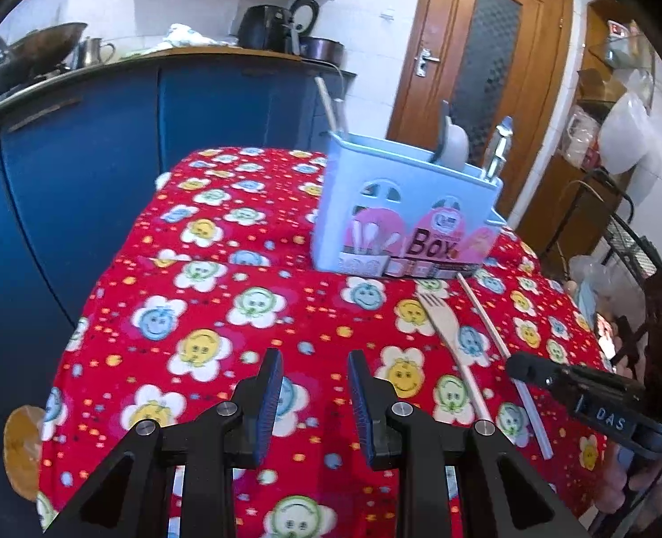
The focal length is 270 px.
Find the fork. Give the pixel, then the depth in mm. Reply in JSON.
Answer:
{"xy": [446, 336], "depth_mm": 194}

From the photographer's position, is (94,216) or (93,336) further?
(94,216)

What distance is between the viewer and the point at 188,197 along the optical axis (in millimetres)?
284

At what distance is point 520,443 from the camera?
132mm

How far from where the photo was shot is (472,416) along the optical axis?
0.15 metres

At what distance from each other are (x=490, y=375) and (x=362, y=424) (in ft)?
0.51

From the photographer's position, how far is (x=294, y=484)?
0.11 meters

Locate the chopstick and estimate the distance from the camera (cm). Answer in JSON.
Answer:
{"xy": [495, 335], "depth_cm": 20.5}

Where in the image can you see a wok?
(30,59)

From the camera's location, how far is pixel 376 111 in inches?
55.01

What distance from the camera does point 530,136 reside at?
3.554 feet

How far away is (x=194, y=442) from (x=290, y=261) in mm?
209

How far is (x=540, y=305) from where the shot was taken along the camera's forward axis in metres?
0.26

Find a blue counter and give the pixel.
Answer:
(101,128)

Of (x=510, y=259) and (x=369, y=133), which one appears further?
(x=369, y=133)

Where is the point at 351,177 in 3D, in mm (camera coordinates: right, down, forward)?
(15, -66, 191)

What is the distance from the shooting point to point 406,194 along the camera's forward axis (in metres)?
0.20

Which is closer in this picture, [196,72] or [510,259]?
[510,259]

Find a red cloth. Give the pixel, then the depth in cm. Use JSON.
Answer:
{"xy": [217, 292], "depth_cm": 19.2}

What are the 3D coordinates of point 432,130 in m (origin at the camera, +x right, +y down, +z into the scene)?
(0.567, -0.777, 1.323)

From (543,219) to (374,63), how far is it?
4.001 feet

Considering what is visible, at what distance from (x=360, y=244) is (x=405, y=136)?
144.8 cm

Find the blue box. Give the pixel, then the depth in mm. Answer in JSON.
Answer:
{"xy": [404, 221], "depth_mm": 213}
